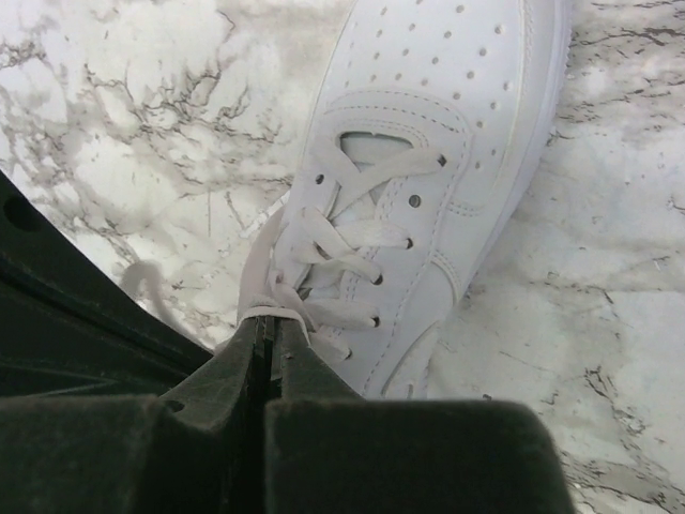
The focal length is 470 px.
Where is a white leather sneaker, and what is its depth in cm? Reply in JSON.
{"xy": [432, 115], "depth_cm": 14.2}
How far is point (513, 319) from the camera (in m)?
0.202
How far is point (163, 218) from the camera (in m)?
0.336
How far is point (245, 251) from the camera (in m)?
0.291
